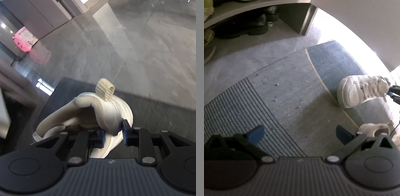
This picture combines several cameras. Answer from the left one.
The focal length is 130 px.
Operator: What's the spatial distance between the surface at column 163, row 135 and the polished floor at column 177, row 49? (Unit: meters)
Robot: 0.267 meters
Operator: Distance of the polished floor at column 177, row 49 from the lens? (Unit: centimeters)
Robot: 24.5 centimeters
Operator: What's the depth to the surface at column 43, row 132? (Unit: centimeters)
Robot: 13.1 centimeters
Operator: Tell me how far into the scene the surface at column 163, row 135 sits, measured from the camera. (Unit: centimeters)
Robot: 7.7 centimeters
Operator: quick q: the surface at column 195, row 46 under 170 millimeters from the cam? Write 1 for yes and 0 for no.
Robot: 0
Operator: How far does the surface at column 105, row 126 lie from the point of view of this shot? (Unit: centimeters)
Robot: 11.6 centimeters
